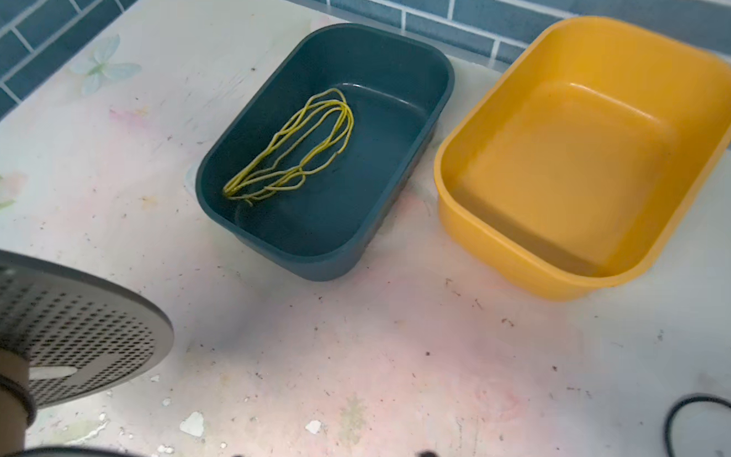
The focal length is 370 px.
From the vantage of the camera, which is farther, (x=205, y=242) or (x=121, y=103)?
(x=121, y=103)

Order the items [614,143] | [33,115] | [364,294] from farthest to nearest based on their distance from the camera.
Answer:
[33,115]
[614,143]
[364,294]

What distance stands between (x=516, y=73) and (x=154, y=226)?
37.9 cm

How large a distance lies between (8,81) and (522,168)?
27.40 inches

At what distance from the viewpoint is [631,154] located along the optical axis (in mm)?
386

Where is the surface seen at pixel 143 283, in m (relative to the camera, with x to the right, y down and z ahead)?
(-0.219, 0.052, 0.343)

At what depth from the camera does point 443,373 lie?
297 millimetres

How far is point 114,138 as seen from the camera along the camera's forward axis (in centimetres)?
43.9

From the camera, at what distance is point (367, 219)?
28.9cm

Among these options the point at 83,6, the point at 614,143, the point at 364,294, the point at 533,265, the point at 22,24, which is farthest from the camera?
the point at 83,6

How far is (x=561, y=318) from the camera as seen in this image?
316mm

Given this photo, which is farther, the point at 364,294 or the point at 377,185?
the point at 377,185

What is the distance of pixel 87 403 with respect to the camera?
0.290 metres

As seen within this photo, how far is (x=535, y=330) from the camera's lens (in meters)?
0.311

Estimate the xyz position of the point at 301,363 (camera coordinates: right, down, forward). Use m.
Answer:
(-0.055, 0.107, 0.303)

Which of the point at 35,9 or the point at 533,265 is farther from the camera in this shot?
the point at 35,9

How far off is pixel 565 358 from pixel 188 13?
62.2cm

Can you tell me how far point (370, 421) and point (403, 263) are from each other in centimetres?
12.9

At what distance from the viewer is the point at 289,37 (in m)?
0.508

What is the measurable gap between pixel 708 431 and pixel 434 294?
20.2 cm

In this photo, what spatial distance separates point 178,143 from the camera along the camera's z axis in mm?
429

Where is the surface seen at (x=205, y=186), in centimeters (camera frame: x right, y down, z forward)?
(-14.3, -3.3, 32.1)

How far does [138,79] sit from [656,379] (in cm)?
62.7
